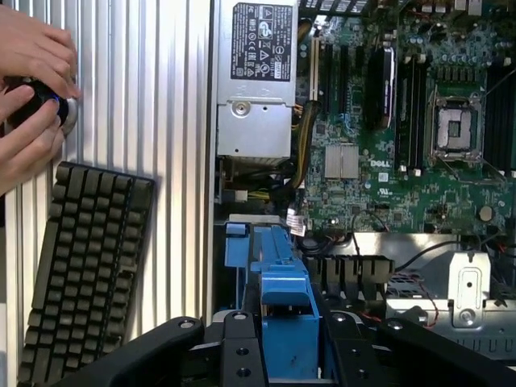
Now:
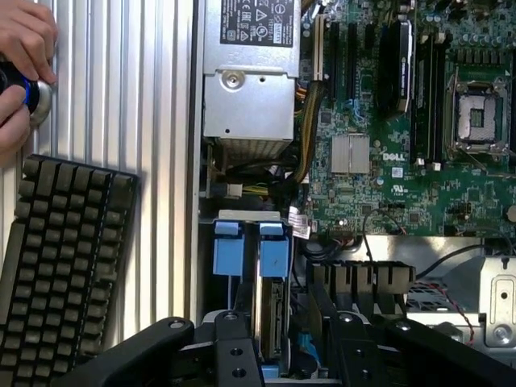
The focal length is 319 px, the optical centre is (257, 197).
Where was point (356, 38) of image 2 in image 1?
[348, 58]
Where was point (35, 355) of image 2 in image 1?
[69, 335]
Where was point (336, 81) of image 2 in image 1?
[330, 96]
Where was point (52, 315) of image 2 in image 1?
[82, 301]
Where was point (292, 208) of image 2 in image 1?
[290, 210]
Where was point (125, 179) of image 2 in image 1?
[144, 183]
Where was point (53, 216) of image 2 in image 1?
[82, 216]
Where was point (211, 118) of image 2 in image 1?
[223, 140]
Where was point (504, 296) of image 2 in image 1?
[469, 285]
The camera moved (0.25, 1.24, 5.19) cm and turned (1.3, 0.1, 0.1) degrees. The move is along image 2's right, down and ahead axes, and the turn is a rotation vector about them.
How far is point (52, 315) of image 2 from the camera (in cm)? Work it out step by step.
Match in image 1: (82, 301)
Lens distortion: small
With the camera's turn undone = (82, 301) rotated by (-1.3, -0.1, -0.1) degrees = (80, 309)
Disparity in x = 80 - 52 = 28 px
Pixels from centre = 80 - 257 = -177 px
Depth = (focal length * move right - pixels from centre * move ahead) / disparity = (319 * 0.25 - (-177) * 5.19) / 28 = (79.75 - (-918.63)) / 28 = 998.38 / 28 = 35.7 cm
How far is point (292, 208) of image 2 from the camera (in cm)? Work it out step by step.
Match in image 1: (290, 210)
Lens distortion: small
With the camera's turn undone = (290, 210) rotated by (-1.3, -0.1, -0.1) degrees = (290, 217)
Disparity in y = 217 - 208 = 9 px, too small to triangulate
Estimated depth: about 31.3 cm
